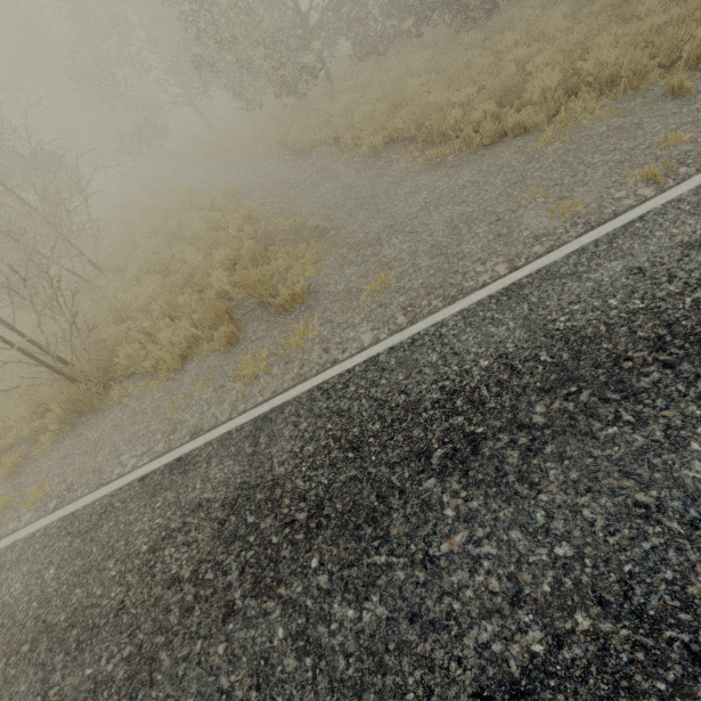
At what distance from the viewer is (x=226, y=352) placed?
6373mm

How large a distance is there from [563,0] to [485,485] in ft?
44.9

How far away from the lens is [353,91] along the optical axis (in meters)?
15.2

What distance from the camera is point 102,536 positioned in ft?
14.5

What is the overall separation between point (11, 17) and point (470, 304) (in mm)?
28747

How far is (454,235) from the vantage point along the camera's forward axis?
19.0ft

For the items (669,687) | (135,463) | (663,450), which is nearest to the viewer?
(669,687)

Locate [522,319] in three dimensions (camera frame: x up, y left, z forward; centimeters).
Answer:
(33, -184, 390)

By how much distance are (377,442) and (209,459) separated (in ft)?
7.47

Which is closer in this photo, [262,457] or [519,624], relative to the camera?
[519,624]

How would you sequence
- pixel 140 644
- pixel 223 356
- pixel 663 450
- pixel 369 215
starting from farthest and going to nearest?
pixel 369 215 → pixel 223 356 → pixel 140 644 → pixel 663 450

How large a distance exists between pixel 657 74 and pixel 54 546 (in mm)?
11546

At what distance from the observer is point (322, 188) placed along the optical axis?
10.2m

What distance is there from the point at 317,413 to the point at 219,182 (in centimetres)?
1517

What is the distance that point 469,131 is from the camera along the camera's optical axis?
7.96 meters

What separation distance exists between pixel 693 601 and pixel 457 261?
4.28 m

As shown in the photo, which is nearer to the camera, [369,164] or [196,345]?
[196,345]

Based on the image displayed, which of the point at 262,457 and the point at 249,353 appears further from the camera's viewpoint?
the point at 249,353

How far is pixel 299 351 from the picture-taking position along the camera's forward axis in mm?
5386

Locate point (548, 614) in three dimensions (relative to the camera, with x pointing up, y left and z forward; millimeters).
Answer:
(-1641, -1231, 2246)

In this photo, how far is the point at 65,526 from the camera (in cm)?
489

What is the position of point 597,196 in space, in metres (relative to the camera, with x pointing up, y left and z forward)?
(2.10, -3.37, 4.97)

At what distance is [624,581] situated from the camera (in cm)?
220
